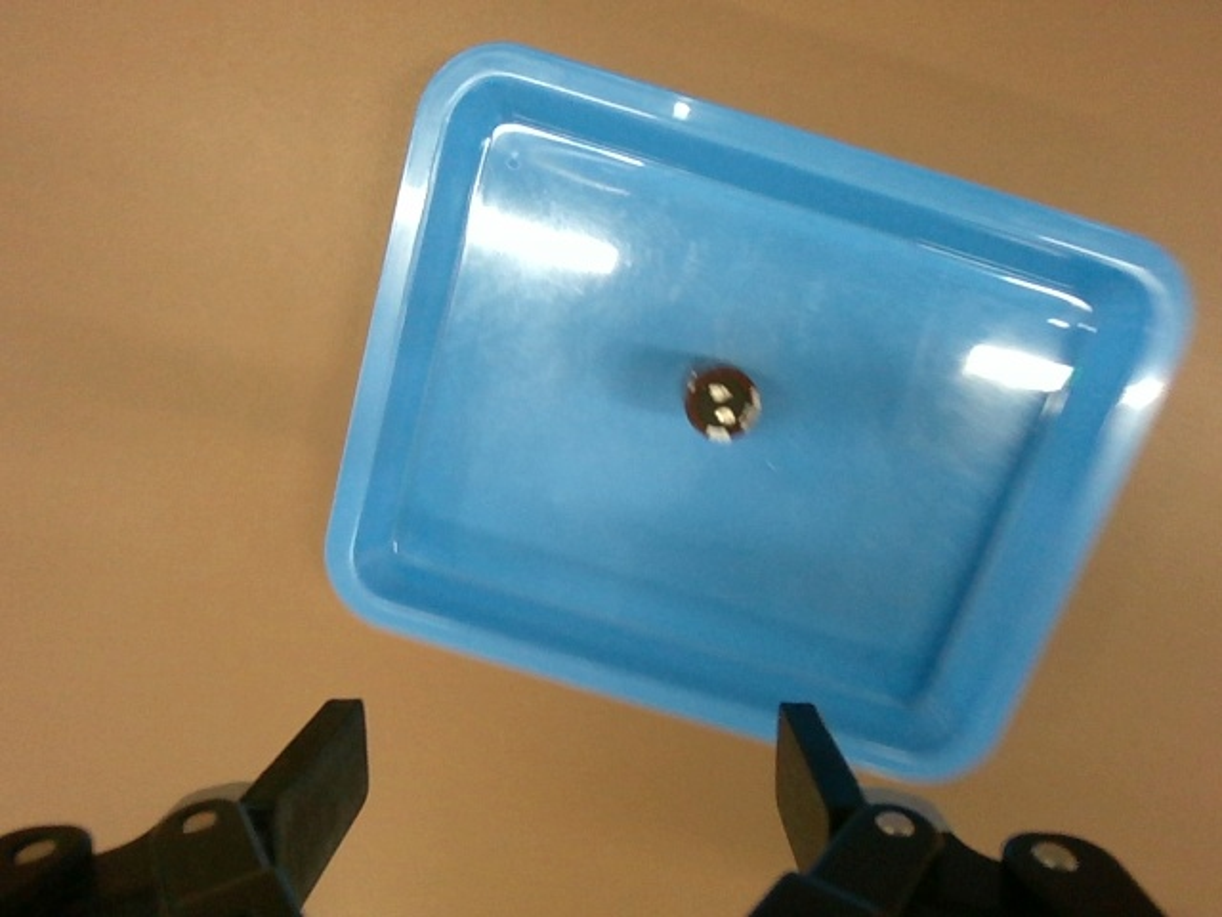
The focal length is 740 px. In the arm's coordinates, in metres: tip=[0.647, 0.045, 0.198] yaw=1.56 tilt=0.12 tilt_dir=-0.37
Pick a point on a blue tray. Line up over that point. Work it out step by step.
Blue tray: at (957, 348)
Going straight down, the gripper lands at: (612, 512)
Offset right in the image ~ 0.161 m
Offset up in the image ~ 0.077 m
Image right, in the arm's axes = (cos(yaw), sin(yaw)) = (cos(1.56), sin(1.56)) = (0.011, 1.000)
Image up, in the arm's axes = (-sin(yaw), cos(yaw)) = (-1.000, 0.011)
Move = offset right * image right + offset up * image up = 0.161 * (0.011, 1.000) + 0.077 * (-1.000, 0.011) = (-0.075, 0.162) m
New position = tip + move = (0.647, 0.045) + (-0.075, 0.162) = (0.572, 0.207) m
Length of the move = sqrt((-0.075)**2 + 0.162**2) = 0.179 m
Lined up before the move (within 0.02 m)? 0.179 >= 0.02, so no
